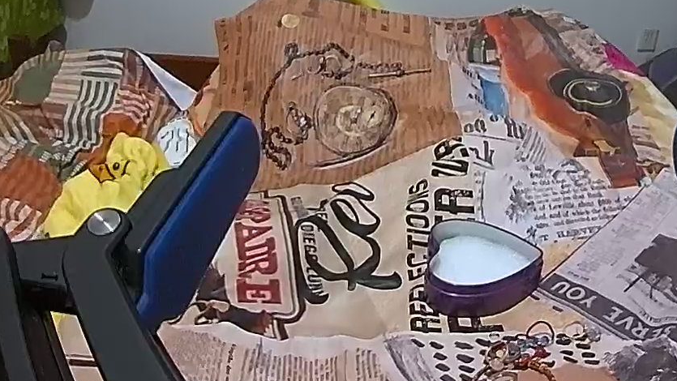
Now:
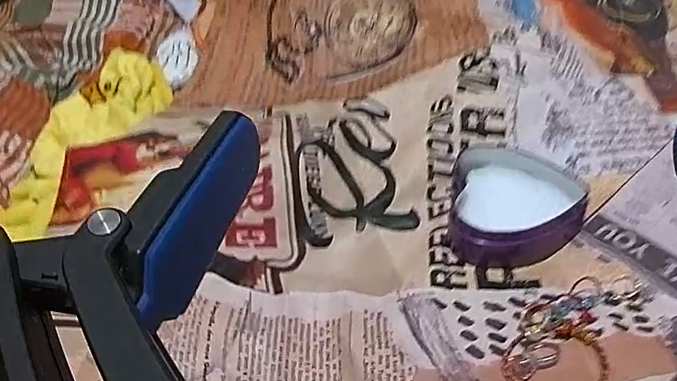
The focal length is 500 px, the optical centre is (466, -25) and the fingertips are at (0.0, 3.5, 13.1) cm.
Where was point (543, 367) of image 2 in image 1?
out of view
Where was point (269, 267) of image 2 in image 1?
[275, 319]
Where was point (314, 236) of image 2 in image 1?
[313, 294]
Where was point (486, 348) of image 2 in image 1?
[456, 377]
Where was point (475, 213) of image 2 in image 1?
[447, 272]
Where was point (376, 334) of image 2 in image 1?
[366, 367]
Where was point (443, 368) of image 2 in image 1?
out of view
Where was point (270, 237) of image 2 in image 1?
[275, 295]
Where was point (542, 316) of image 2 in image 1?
[503, 352]
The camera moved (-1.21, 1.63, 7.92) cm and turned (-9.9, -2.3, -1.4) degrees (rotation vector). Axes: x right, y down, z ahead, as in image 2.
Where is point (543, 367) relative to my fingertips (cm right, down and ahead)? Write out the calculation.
In image 1: out of view, so can't triangulate
Depth ≈ 20.3 cm
Right of the camera ≈ 4.1 cm
Down from the camera ≈ 20.9 cm
Offset = (right, down, depth) − fingertips = (4.1, 20.9, 20.3) − (0.0, 3.5, 13.1) = (4.1, 17.4, 7.2) cm
Between the fingers? no
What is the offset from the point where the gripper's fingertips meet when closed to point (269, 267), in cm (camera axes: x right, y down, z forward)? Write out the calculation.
In image 1: (275, 319)
Lens distortion: too large to triangulate
Depth ≈ 27.5 cm
Right of the camera ≈ -13.3 cm
Down from the camera ≈ 19.7 cm
Offset = (right, down, depth) − fingertips = (-13.3, 19.7, 27.5) − (0.0, 3.5, 13.1) = (-13.3, 16.2, 14.4) cm
Between the fingers? no
